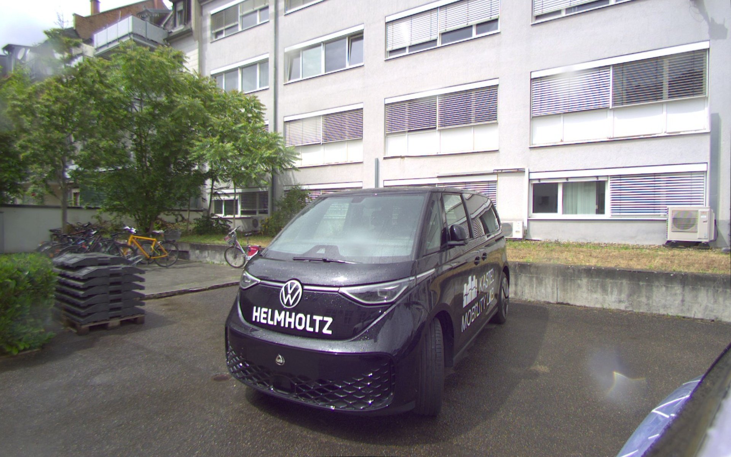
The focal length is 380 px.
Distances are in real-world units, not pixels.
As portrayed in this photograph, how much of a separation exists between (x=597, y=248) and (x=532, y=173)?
11.4ft

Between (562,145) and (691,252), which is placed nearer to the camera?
(691,252)

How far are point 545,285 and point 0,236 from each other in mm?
17275

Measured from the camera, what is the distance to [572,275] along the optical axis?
661 cm

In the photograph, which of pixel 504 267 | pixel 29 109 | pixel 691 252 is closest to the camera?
pixel 504 267

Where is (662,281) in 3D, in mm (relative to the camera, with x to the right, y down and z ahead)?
(4724, 861, 5914)

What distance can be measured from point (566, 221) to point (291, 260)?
10.6 metres

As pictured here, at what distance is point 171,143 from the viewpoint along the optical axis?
13273 mm

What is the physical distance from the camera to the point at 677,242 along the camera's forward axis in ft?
31.4

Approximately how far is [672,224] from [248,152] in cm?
1272

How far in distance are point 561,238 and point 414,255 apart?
33.7 feet

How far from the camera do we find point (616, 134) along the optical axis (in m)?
10.9

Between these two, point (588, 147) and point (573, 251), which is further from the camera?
point (588, 147)

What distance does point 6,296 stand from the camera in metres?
4.06

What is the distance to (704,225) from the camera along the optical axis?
373 inches

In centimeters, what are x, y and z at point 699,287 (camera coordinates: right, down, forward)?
(515, 93, 574)

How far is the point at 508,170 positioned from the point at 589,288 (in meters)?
6.50

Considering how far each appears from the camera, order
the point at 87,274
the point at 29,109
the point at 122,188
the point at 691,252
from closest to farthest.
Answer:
1. the point at 87,274
2. the point at 691,252
3. the point at 29,109
4. the point at 122,188

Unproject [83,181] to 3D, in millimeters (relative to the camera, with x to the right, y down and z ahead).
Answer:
(-10370, -1545, 14120)

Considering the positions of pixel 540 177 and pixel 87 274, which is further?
pixel 540 177

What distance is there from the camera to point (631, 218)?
10.6 metres

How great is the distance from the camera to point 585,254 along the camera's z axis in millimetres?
8222

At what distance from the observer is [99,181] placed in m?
14.7
